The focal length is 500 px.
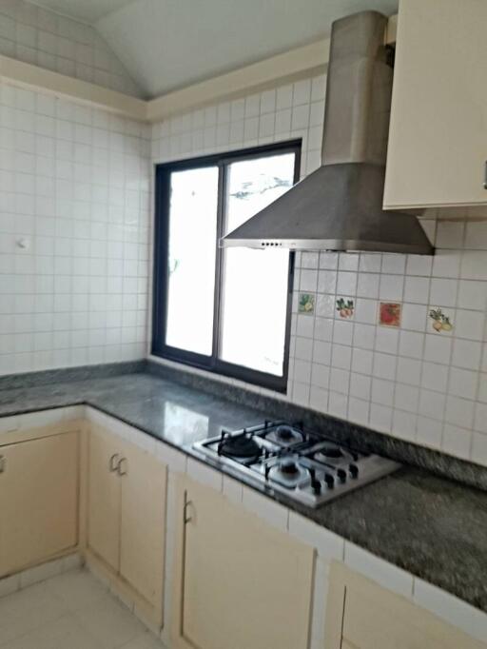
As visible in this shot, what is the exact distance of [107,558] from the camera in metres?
2.27

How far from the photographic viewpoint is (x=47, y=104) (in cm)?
247

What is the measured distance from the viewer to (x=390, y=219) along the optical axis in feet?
4.96

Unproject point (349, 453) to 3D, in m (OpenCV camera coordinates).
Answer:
(0.38, 0.46, 1.82)

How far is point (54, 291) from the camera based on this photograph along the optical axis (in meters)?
2.61

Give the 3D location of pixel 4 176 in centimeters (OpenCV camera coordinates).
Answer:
(-113, -70, 238)

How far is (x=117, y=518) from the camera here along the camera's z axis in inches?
86.4

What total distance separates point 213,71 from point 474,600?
234cm

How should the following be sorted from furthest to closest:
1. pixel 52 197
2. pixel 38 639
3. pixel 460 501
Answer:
pixel 52 197, pixel 38 639, pixel 460 501

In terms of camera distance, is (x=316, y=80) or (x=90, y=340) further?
(x=90, y=340)

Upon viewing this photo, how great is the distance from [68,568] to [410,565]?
1811 mm

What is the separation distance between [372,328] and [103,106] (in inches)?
71.3

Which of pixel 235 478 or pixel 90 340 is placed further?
pixel 90 340

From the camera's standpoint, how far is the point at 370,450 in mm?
1897

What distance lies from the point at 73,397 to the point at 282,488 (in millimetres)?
1295

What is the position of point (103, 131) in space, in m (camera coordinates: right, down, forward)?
(-0.75, -1.03, 2.70)

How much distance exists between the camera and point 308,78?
2.07 meters

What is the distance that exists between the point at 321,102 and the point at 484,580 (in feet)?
5.73

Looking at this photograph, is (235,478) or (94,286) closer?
(235,478)

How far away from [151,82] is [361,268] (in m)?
1.65

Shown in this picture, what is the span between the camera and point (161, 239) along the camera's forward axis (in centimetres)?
297

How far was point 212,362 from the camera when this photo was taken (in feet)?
8.70

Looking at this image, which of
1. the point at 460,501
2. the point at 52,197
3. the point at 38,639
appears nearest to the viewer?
the point at 460,501
